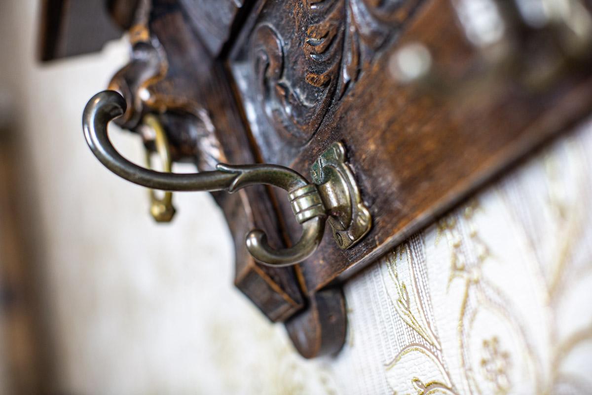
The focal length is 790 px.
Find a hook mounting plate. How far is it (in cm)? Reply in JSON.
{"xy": [341, 196], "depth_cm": 33.9}
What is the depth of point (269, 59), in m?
0.385
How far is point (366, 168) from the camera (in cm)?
32.6
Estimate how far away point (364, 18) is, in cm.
30.7
